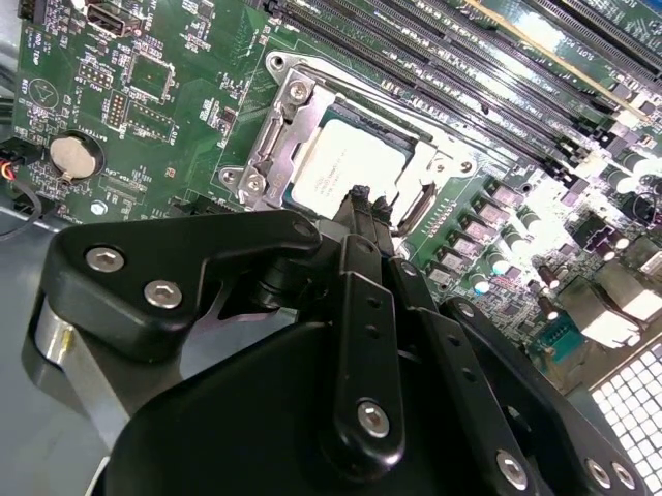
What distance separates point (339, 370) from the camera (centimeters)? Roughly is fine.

~7cm.

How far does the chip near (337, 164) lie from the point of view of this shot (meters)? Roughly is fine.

~0.18m.

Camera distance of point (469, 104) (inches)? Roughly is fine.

~7in.

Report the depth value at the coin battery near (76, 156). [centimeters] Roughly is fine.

~18cm.

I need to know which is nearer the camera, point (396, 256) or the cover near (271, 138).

Point (396, 256).

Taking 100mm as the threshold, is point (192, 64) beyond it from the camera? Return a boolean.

True

